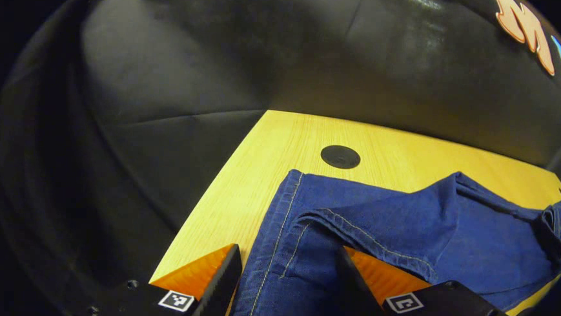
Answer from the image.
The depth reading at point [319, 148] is 30.2 centimetres.
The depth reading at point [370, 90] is 32.1 centimetres.
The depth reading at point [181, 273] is 9.4 centimetres.
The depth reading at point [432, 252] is 12.7 centimetres.
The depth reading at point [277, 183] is 23.7 centimetres.
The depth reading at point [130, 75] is 28.1 centimetres.
